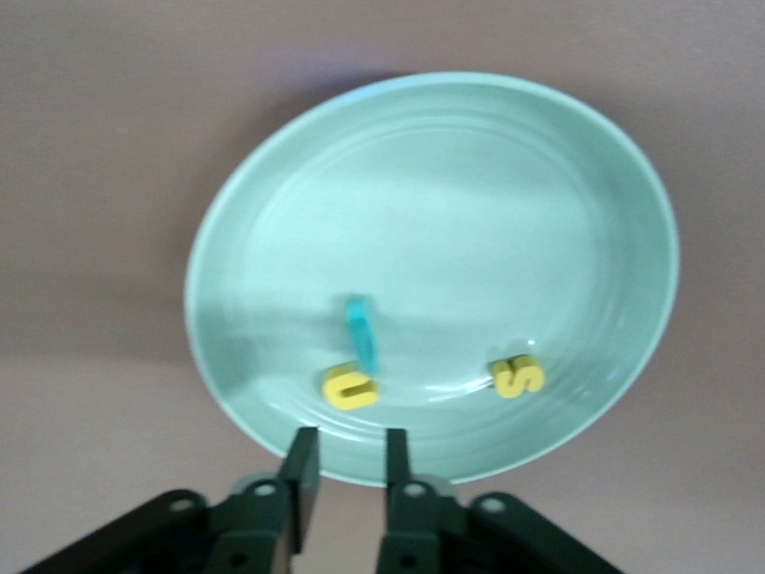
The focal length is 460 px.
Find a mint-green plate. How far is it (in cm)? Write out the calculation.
Position in the image: (497, 221)
Endpoints: (187, 289), (676, 267)
Size in the image = √((676 − 187)² + (289 − 267)²) = 489 px
True size ≈ 19.2 cm
Depth = focal length × true size ÷ size in the image = 460 × 19.2 ÷ 489 = 18.1 cm
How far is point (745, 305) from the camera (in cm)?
23.1
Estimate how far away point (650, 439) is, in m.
0.28
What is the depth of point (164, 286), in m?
0.20
